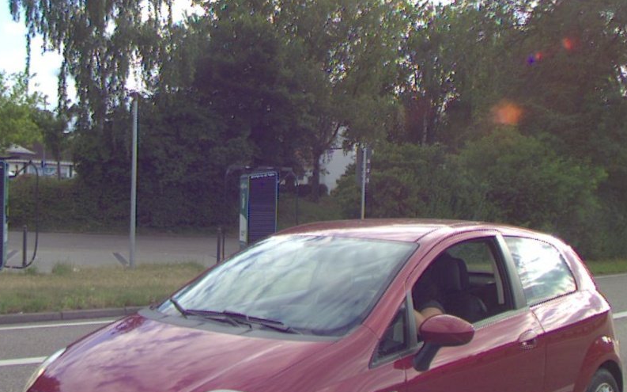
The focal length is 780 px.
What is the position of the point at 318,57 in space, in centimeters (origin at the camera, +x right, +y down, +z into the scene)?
(9, -736, 4424)

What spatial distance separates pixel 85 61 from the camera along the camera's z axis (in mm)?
33327

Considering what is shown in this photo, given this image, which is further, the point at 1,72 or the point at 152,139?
the point at 1,72

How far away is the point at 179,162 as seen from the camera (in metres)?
34.9

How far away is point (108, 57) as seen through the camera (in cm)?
3645

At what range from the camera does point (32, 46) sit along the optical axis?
33085 millimetres

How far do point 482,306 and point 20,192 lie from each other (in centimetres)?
3149

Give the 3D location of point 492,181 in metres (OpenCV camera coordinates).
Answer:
(5.91, -0.46, 28.10)

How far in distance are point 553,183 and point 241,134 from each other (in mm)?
14935

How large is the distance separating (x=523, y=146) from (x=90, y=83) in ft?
57.3

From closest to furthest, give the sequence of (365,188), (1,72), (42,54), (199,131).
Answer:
(365,188) → (42,54) → (199,131) → (1,72)

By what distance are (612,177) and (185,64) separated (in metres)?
18.5

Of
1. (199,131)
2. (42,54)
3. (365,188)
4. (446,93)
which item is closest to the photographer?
(365,188)

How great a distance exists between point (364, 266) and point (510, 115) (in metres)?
32.3

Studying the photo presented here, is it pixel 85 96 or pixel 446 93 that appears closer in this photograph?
pixel 85 96

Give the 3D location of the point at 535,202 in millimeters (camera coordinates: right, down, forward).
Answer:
(7276, 205, 27996)

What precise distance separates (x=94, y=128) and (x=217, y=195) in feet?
20.9

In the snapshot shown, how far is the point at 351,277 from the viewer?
502 cm

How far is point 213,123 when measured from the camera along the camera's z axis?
35580 millimetres

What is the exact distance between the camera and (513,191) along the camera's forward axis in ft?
91.6

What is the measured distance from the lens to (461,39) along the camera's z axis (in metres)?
35.4

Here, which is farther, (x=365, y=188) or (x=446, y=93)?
(x=446, y=93)

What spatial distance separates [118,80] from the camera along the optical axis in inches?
1357
